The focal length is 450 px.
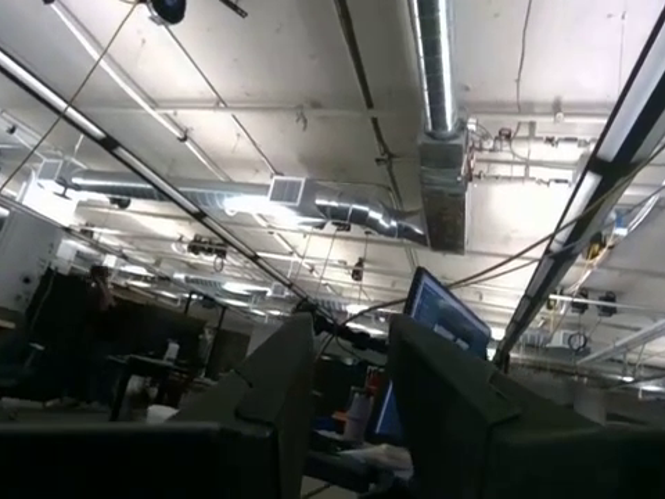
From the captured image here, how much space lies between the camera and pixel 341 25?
8.176 feet

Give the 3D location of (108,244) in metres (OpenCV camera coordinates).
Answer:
(-2.850, -0.061, 5.568)

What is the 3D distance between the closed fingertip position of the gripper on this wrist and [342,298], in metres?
5.505

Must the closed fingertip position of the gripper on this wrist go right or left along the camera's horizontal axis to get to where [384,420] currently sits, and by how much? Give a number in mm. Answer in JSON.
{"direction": "right", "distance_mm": 112}

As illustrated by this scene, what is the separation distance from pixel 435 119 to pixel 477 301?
314.5cm

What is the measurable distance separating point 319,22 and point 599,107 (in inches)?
65.39

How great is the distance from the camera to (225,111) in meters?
3.430

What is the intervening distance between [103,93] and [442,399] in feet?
13.502

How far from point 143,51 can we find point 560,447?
138.40 inches

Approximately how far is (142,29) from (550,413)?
131.71 inches

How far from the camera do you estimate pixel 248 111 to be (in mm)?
3386

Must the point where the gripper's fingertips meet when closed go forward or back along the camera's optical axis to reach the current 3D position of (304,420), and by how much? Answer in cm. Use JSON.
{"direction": "back", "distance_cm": 2.7}

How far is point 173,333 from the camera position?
4745mm

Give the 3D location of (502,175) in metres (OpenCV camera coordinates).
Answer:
(1.217, -0.533, 3.288)

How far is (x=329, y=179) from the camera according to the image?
406.4cm

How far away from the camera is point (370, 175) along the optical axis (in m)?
3.886

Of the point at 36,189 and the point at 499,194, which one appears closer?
the point at 499,194

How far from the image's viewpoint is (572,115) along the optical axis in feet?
8.898

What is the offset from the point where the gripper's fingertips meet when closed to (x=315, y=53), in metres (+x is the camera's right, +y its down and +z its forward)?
(-0.113, -1.210, 2.617)

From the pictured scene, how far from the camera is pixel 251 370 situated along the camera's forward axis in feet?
0.238

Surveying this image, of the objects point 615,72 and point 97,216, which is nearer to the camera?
point 615,72

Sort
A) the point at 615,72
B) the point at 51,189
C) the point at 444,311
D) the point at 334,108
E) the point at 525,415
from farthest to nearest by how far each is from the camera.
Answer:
1. the point at 51,189
2. the point at 334,108
3. the point at 615,72
4. the point at 444,311
5. the point at 525,415

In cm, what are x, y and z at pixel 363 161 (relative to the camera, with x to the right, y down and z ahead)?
(25.0, -71.8, 369.6)

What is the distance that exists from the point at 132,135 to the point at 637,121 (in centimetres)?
381.6

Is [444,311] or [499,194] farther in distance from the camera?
[499,194]

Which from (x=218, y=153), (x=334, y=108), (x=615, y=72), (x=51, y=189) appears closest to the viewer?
(x=615, y=72)

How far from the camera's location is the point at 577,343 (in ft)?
17.090
